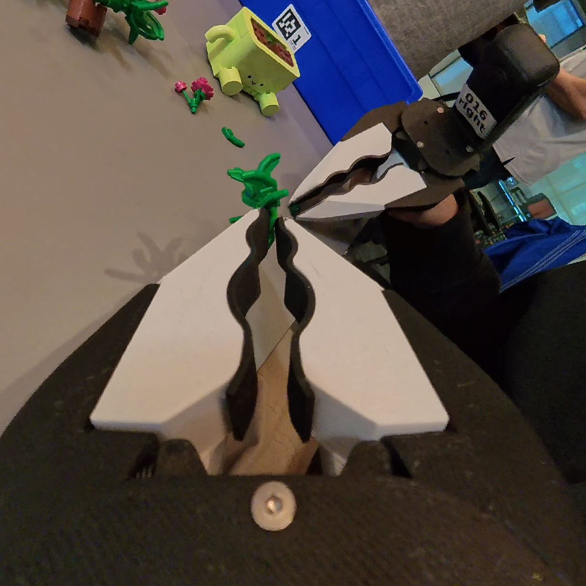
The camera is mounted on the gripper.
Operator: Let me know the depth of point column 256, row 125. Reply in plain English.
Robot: Roughly 28.8 cm from the viewpoint.
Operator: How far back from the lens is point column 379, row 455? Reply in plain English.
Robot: Its depth is about 6.3 cm.
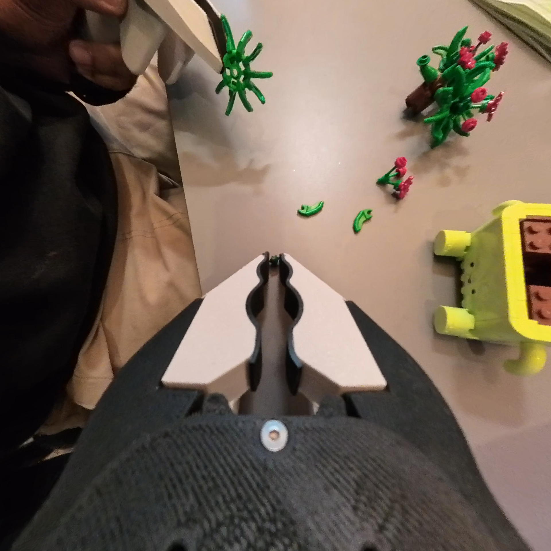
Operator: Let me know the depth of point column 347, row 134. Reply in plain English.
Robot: Roughly 17.9 cm from the viewpoint.
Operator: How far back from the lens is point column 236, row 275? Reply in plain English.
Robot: Its depth is about 10.8 cm.
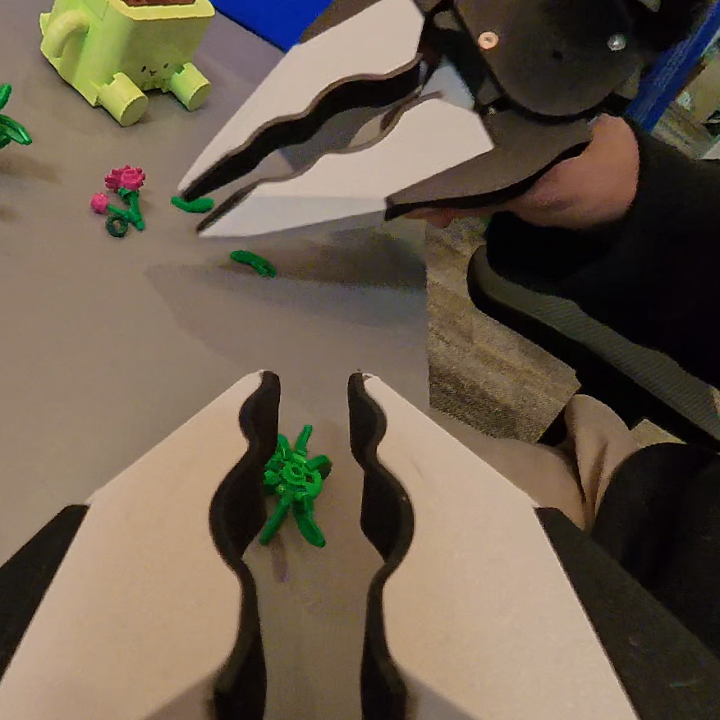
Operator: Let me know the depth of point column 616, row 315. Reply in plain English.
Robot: Roughly 34.6 cm from the viewpoint.
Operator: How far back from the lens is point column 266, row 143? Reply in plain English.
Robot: Its depth is about 23.7 cm.
